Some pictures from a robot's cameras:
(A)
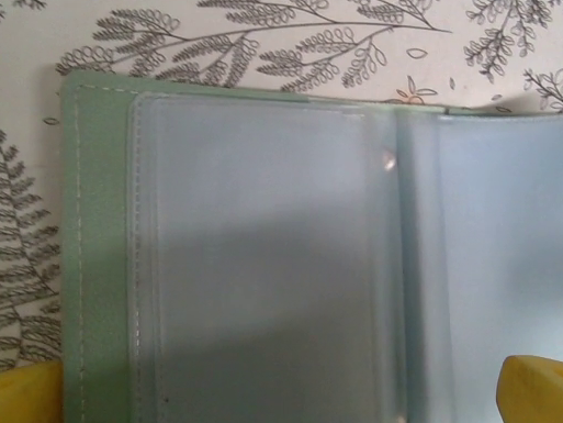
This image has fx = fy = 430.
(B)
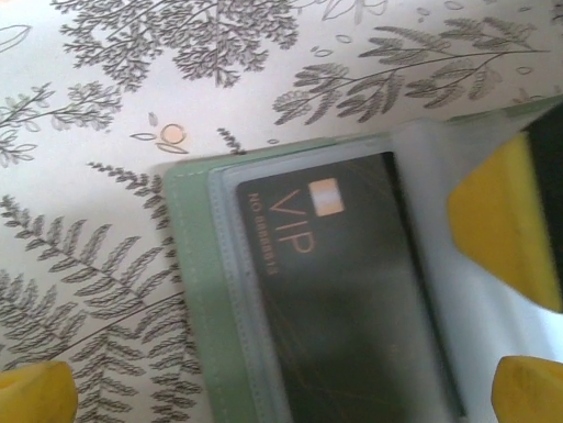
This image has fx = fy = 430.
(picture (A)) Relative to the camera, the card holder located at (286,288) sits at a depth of 104 mm.
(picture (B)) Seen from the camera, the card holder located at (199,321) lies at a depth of 124 mm.
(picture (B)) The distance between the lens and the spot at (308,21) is 159 mm.
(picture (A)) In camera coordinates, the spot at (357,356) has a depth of 108 mm.
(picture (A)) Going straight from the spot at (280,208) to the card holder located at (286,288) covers 20 mm.
